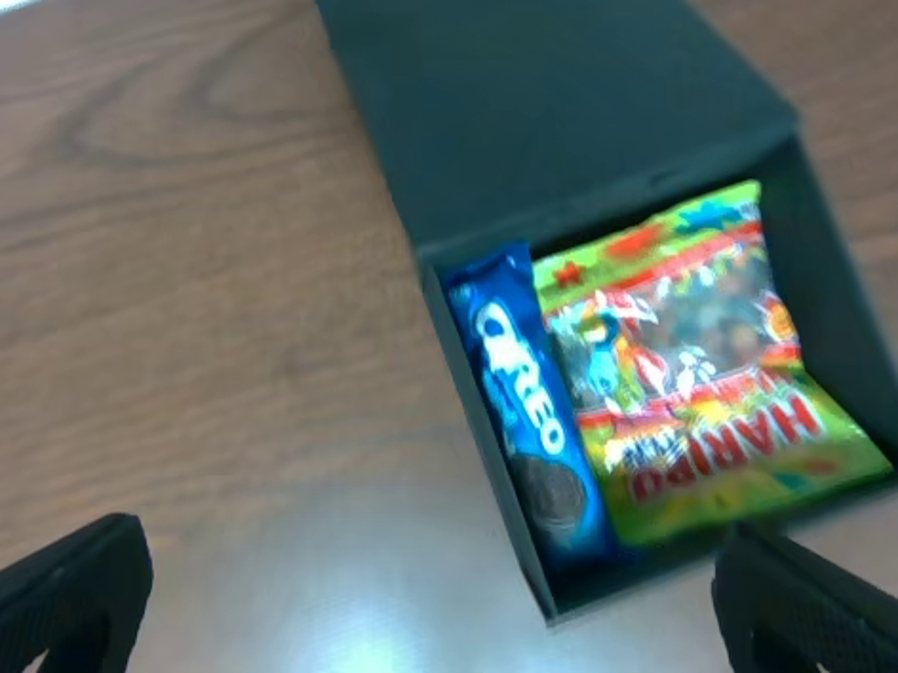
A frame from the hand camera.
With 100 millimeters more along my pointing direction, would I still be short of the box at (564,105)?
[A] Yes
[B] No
A
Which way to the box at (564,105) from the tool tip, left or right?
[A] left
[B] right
B
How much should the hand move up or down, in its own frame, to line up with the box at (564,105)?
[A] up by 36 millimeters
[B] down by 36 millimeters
A
